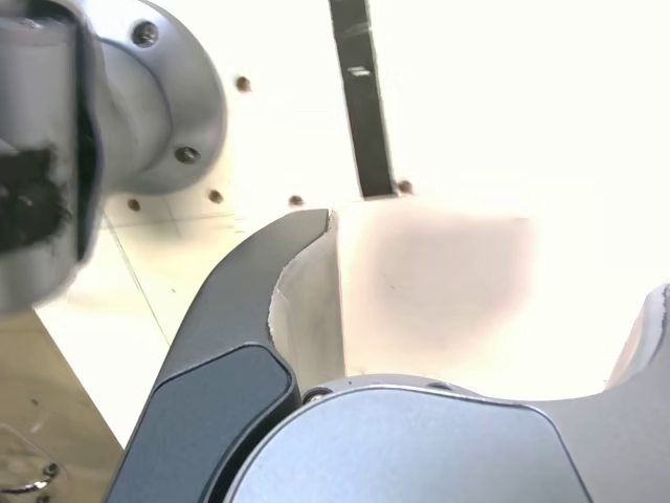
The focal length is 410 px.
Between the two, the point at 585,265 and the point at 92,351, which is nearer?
the point at 585,265

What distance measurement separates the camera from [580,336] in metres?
0.26

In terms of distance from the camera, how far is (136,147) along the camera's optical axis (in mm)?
192

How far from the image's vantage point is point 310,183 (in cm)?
24.2

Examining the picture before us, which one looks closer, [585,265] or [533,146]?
[533,146]

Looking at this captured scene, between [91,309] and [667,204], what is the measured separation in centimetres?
39.3

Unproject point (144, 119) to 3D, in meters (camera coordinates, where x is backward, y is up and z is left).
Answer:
(-0.194, 0.063, 0.089)

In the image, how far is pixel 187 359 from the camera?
0.240ft

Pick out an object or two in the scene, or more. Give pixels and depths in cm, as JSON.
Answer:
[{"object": "bar", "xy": [364, 100], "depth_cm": 21.4}]

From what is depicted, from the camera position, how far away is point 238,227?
0.27 m

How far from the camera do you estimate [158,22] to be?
19.9cm

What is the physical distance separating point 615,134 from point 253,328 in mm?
213

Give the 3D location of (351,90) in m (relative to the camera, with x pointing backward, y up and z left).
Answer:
(-0.212, 0.084, -0.010)

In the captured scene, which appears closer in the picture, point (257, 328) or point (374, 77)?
point (257, 328)

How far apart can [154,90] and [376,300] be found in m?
0.18

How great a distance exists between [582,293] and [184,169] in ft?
0.82

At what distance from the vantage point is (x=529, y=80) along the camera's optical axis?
0.20m

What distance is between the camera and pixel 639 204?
0.22 m
